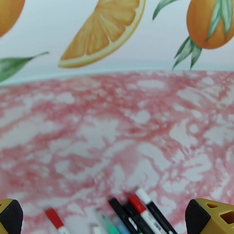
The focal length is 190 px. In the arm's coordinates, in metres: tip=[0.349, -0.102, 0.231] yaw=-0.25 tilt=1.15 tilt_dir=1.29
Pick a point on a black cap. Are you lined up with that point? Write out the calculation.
Black cap: at (117, 208)
Where the gripper would land if it went straight down: (86, 233)
Error right in the picture: about 0.052 m
Error up in the picture: about 0.044 m
Picture right, in the arm's axes = (cos(yaw), sin(yaw)) = (cos(-0.25), sin(-0.25)) = (0.969, -0.247)
Picture up, in the arm's axes = (-sin(yaw), cos(yaw)) = (0.247, 0.969)
Move = error right * picture right + error up * picture up = 0.052 * (0.969, -0.247) + 0.044 * (0.247, 0.969) = (0.061, 0.030) m
Target = tip + move = (0.349, -0.102) + (0.061, 0.030) = (0.410, -0.072) m
Length of the move = sqrt(0.061^2 + 0.030^2) = 0.068 m
Lined up (within 0.02 m)? 0.068 >= 0.02, so no
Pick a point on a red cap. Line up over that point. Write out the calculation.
Red cap: at (54, 218)
Where the gripper would land if it went straight down: (86, 233)
Error right in the picture: about -0.054 m
Error up in the picture: about 0.024 m
Picture right, in the arm's axes = (cos(yaw), sin(yaw)) = (cos(-0.25), sin(-0.25)) = (0.969, -0.247)
Picture up, in the arm's axes = (-sin(yaw), cos(yaw)) = (0.247, 0.969)
Move = error right * picture right + error up * picture up = -0.054 * (0.969, -0.247) + 0.024 * (0.247, 0.969) = (-0.046, 0.037) m
Target = tip + move = (0.349, -0.102) + (-0.046, 0.037) = (0.303, -0.065) m
Length of the move = sqrt((-0.046)^2 + 0.037^2) = 0.059 m
Lined up to begin with (within 0.02 m)? 0.059 >= 0.02, so no
